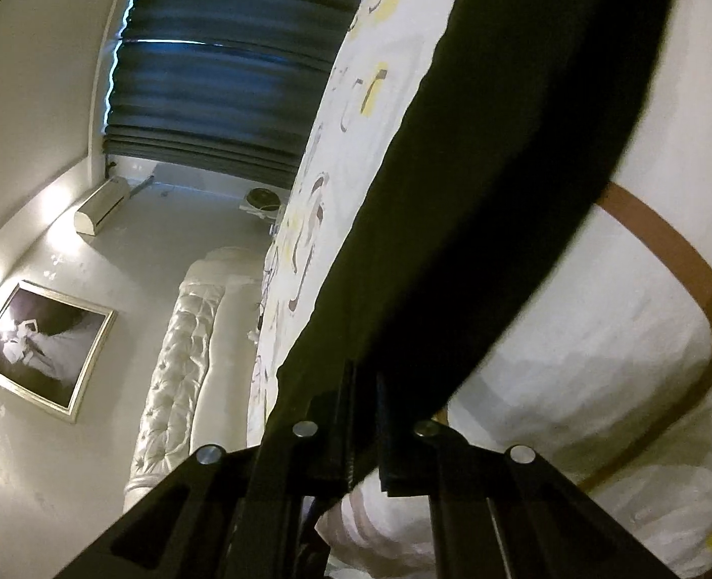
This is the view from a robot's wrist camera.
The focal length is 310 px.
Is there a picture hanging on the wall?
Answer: Yes, a framed one.
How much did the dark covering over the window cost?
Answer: I can't tell what the window covering cost from the photo.
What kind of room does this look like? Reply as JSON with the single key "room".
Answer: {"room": "bedroom"}
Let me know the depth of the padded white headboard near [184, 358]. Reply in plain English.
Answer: Close to 4.8 feet.
